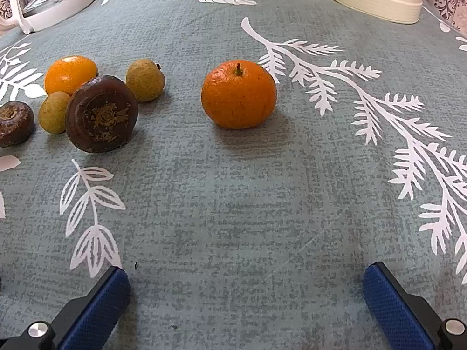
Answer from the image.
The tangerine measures 1.5 inches across.
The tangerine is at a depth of 5.3 inches.
